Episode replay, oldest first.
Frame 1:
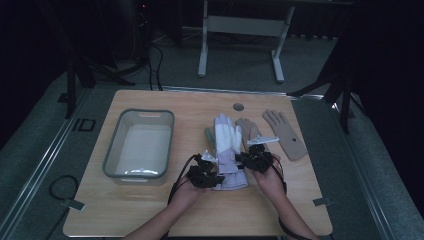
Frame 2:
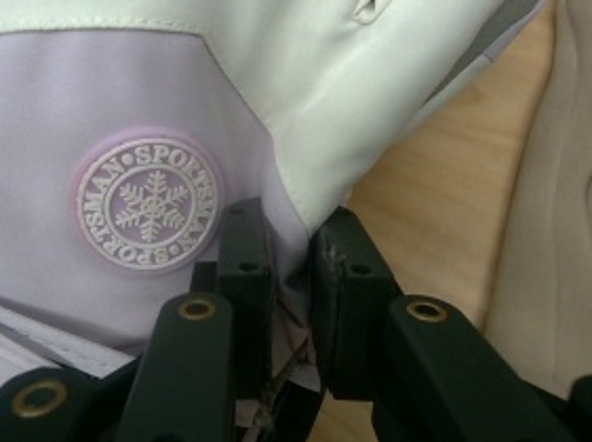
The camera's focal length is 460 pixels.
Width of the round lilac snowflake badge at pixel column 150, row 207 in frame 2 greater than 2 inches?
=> no
